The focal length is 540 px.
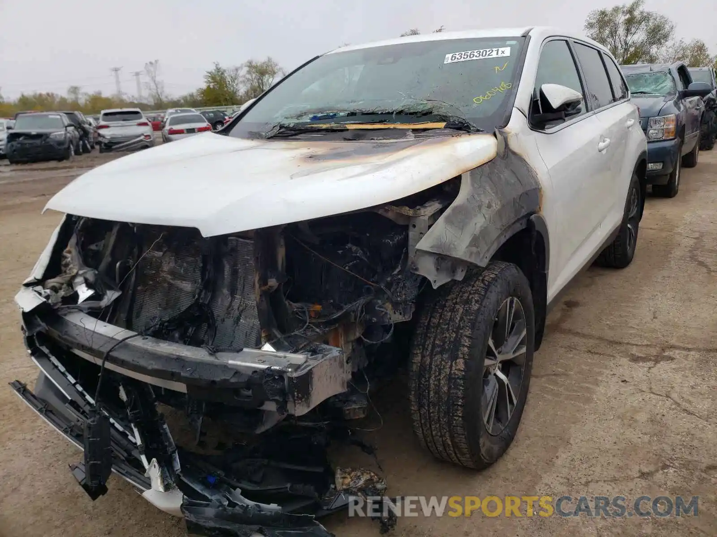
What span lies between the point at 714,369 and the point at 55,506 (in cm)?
345

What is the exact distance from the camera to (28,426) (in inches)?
114

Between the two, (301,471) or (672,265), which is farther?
(672,265)

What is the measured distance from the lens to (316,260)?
6.95 feet

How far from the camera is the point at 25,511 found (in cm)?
231

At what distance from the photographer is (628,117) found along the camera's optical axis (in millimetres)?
4188

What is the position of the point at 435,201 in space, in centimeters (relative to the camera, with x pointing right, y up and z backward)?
(30, 26, -210)

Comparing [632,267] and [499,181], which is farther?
[632,267]

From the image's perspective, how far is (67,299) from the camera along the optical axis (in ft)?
7.48

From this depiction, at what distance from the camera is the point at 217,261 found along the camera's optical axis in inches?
82.5

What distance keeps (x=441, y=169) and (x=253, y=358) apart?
38.2 inches

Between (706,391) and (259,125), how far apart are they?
9.48ft

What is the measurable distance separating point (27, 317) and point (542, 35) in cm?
296

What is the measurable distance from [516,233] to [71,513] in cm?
230

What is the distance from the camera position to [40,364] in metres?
2.28

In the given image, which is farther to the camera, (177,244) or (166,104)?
(166,104)

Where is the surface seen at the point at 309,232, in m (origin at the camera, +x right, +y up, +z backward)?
(-0.18, 0.14, -2.04)

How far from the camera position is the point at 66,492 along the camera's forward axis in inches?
95.6

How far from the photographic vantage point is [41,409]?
7.46ft

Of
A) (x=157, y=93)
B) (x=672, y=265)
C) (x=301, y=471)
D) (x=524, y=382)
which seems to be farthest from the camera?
(x=157, y=93)

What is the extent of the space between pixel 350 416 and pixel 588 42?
339cm

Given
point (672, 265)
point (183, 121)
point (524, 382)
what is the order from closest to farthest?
point (524, 382) → point (672, 265) → point (183, 121)

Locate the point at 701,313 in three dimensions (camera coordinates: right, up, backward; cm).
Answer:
(243, -32, -385)
